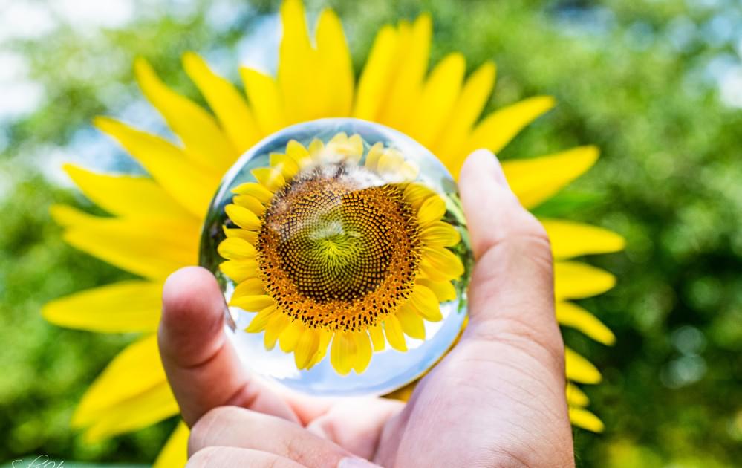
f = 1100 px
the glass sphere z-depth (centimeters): 31.5
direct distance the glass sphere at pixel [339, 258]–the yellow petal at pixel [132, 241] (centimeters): 9.9
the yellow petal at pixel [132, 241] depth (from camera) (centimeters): 38.1
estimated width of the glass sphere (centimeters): 8.2
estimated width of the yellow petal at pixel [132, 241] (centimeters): 1.7
